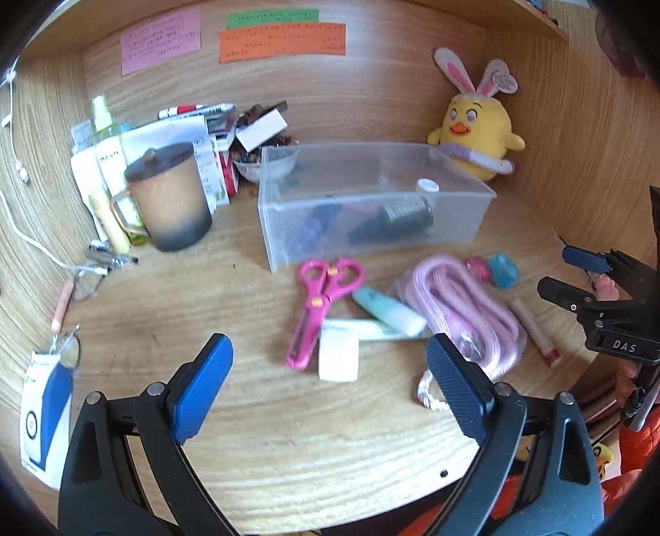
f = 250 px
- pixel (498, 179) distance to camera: 0.438 m
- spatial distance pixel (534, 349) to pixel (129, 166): 0.475 m
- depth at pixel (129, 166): 0.207 m
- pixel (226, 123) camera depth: 0.288 m
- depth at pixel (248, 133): 0.319 m
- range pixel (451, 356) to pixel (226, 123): 0.361 m
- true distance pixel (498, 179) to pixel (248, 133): 0.497 m
